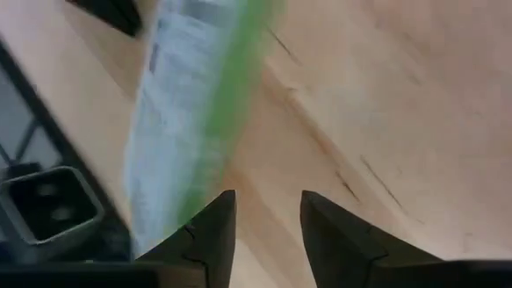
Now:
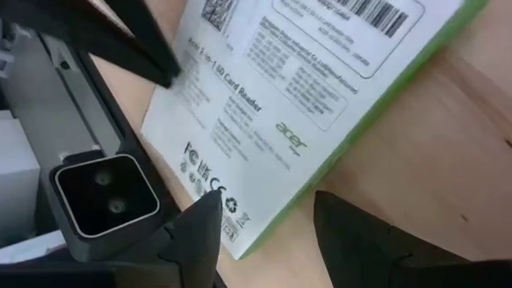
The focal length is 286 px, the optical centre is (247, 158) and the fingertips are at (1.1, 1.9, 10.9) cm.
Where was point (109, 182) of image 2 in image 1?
[51, 194]
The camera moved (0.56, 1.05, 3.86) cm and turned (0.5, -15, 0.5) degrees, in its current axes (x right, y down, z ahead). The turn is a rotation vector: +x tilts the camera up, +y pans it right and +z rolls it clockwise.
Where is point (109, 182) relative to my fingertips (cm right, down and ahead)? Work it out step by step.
Match in image 1: (51, 194)
Lens distortion: small
Without the rotation = (51, 194) rotated by (-0.5, 15, -0.5) degrees = (146, 193)
Parallax in x = 146 − 109 = 37 px
Pixels from centre = 146 − 247 = -101 px
Depth = (focal length × move right − pixels from centre × move ahead) / parallax = (286 × 0.56 − (-101) × 3.86) / 37 = (160.16 − (-389.86)) / 37 = 550.02 / 37 = 14.9 cm
Right of the camera = (x − centre x) × depth / focal length = (109 − 247) × 14.9 / 286 = -7.2 cm
Down from the camera = (y − centre y) × depth / focal length = (182 − 158) × 14.9 / 286 = 1.3 cm
Offset = (right, down, depth) − fingertips = (-7.2, 1.3, 14.9) − (1.1, 1.9, 10.9) = (-8.3, -0.6, 4.0) cm
Is that point where the fingertips would close? no
